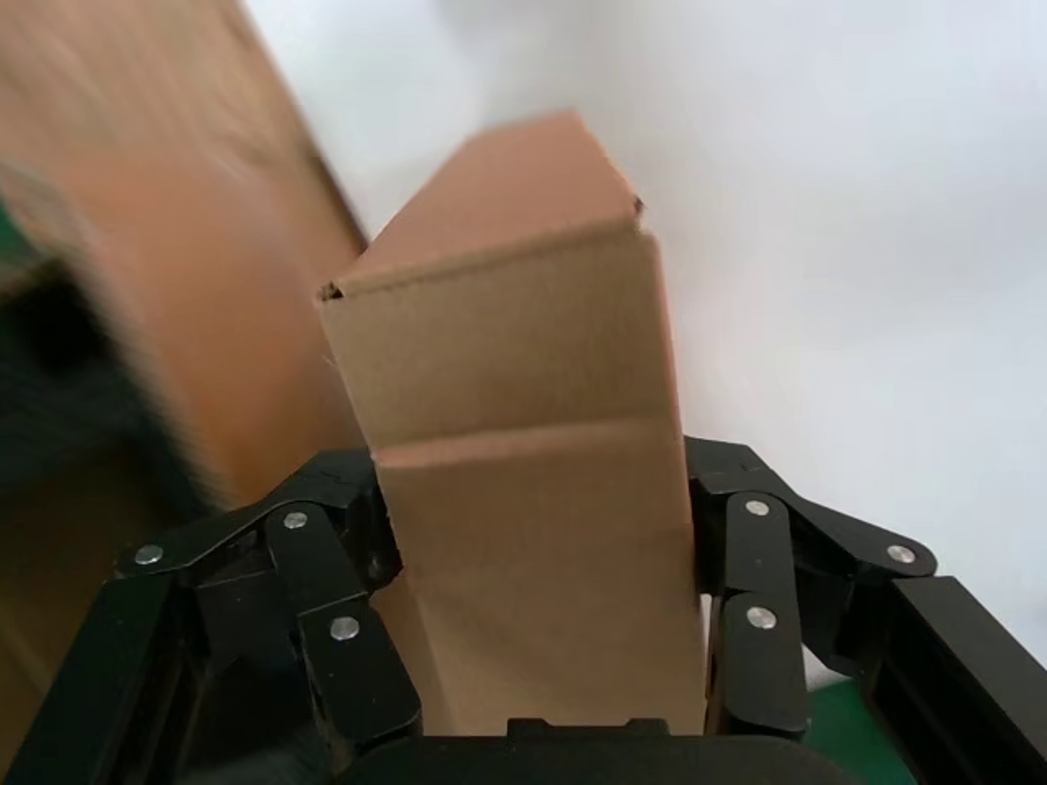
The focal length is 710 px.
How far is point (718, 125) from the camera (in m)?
0.311
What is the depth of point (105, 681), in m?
0.086
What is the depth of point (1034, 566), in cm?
36.5
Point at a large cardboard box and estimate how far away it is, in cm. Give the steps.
Location: (521, 502)
Endpoints: (374, 459), (677, 416)
Size in pixels = √((677 - 374)² + (459 - 416)²) = 306 px
Actual size ≈ 5.3 cm
Distance from the camera = focal length · actual size / size in pixels = 710 · 5.3 / 306 = 12.3 cm
